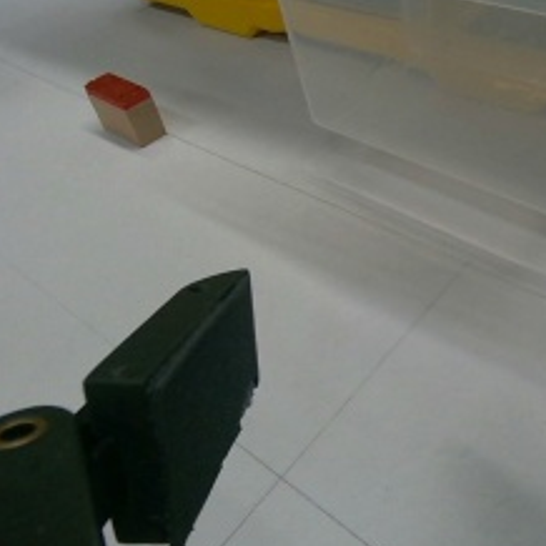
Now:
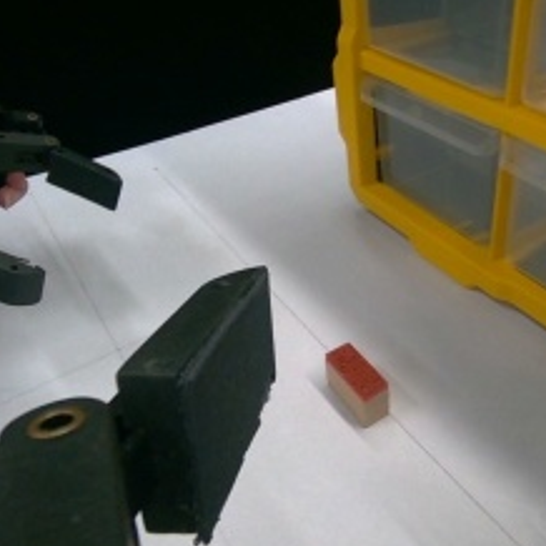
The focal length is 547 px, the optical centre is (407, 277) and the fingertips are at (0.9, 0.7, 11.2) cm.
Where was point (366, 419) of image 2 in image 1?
[140, 138]
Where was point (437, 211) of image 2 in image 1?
out of view
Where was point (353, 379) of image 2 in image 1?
[111, 96]
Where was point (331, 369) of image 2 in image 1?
[93, 98]
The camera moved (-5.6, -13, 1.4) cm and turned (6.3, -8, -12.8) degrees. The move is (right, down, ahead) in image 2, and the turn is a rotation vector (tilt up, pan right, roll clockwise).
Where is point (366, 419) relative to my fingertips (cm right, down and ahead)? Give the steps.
Same point in image 1: (140, 138)
Lens distortion: small
With the camera's turn undone = (140, 138) rotated by (-6.3, 8, 12.8) degrees = (261, 163)
Disparity in y = 163 - 419 = -256 px
Pixels from centre = 163 - 277 = -114 px
Depth = (focal length * move down - pixels from centre * move ahead) / disparity = (547 * (-13) - (-114) * 1.4) / (-256) = (-7111 - (-159.6)) / (-256) = -6951.4 / (-256) = 27.2 cm
Right of the camera = (x - centre x) * depth / focal length = (366 - 407) * 27.2 / 547 = -2.0 cm
Down from the camera = (y - centre y) * depth / focal length = (419 - 277) * 27.2 / 547 = 7.1 cm
From the fingertips = (right, down, depth) - fingertips = (-2.0, 7.1, 27.2) - (0.9, 0.7, 11.2) = (-2.9, 6.4, 16.0) cm
Between the fingers? no
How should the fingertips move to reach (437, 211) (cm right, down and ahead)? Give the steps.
Same point in image 1: out of view, so can't triangulate
Depth ≈ 36.0 cm
Right of the camera = (x - centre x) * depth / focal length = (437 - 407) * 36.0 / 547 = 2.0 cm
Down from the camera = (y - centre y) * depth / focal length = (211 - 277) * 36.0 / 547 = -4.3 cm
From the fingertips = (right, down, depth) - fingertips = (2.0, -4.3, 36.0) - (0.9, 0.7, 11.2) = (1.1, -5.0, 24.8) cm
Between the fingers? no
